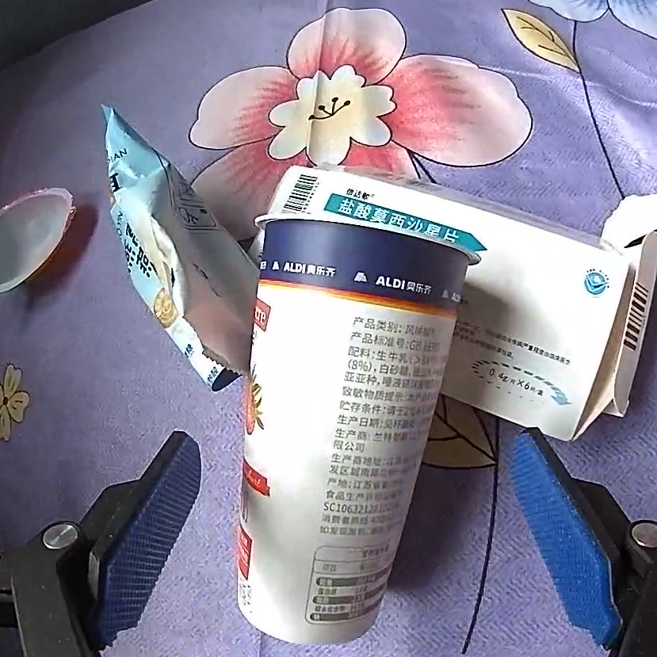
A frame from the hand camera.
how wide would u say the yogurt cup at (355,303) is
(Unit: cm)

4.4 centimeters.

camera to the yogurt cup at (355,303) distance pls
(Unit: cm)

10.1 centimeters.

